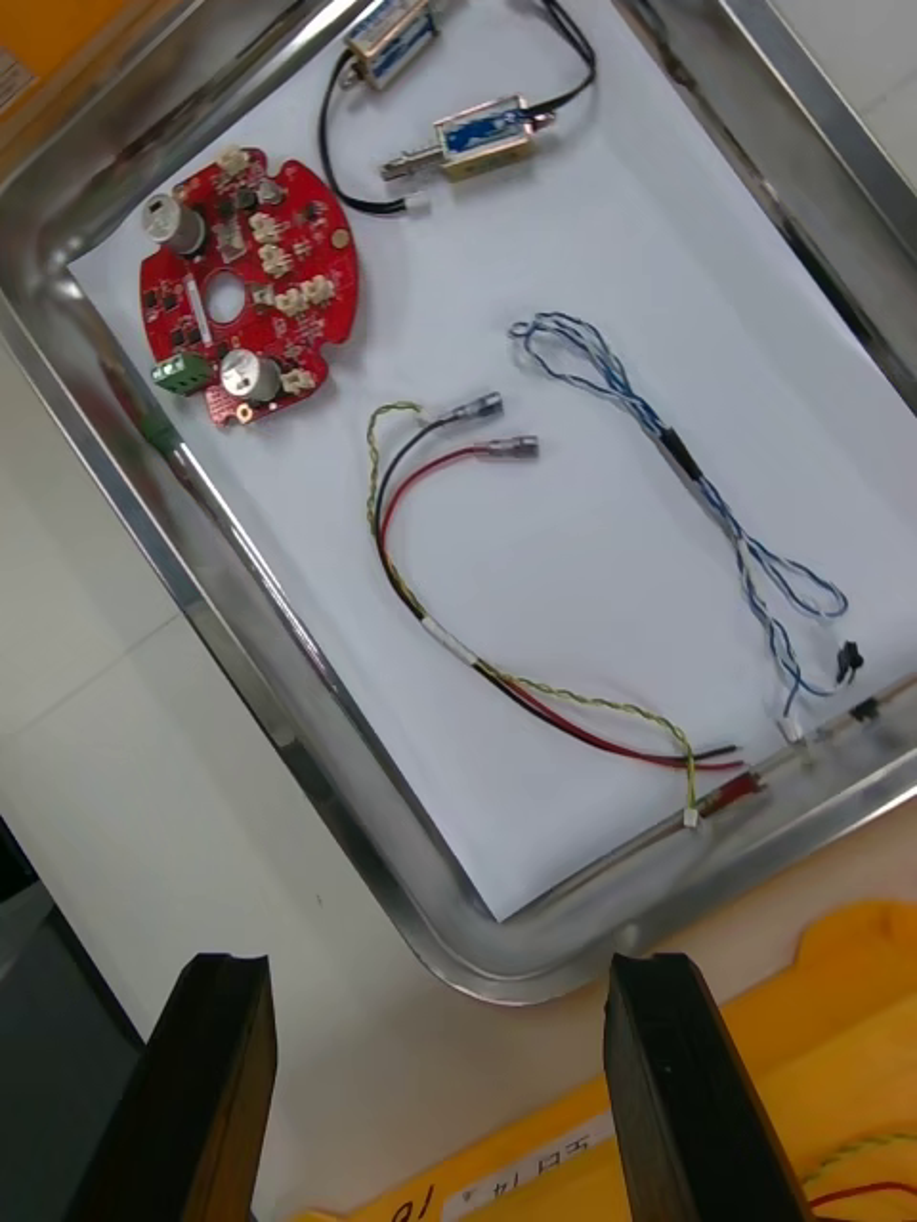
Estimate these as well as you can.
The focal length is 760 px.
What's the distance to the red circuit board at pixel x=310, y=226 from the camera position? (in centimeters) Around 25.6 centimeters
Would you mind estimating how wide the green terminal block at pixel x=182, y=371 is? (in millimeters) Around 15 millimeters
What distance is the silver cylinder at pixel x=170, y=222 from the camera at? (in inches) Around 10.1 inches
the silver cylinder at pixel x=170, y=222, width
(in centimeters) Around 1.5 centimeters
